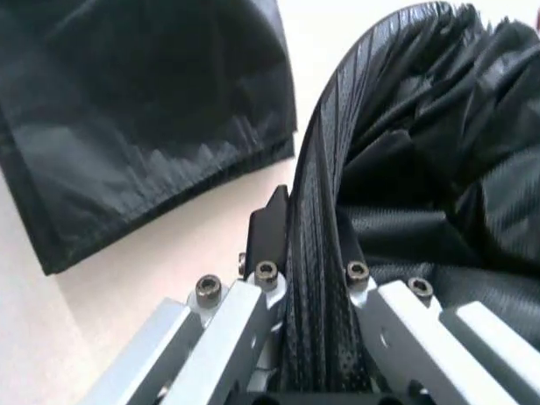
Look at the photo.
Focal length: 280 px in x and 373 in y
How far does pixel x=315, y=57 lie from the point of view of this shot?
Somewhere near 0.45 meters.
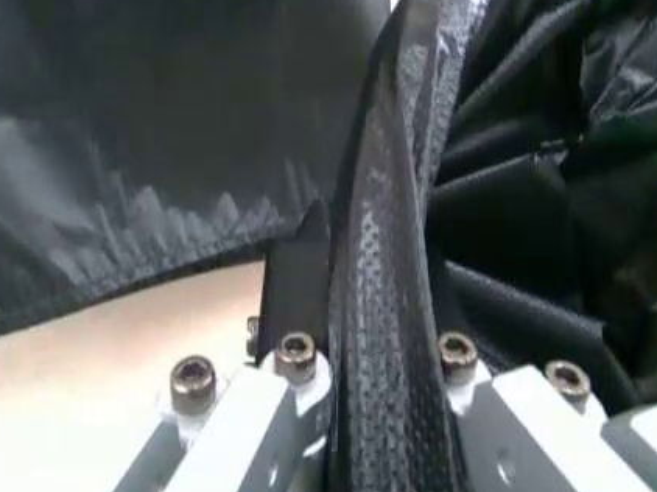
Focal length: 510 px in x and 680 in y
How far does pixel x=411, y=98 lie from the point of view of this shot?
Somewhere near 0.11 meters.
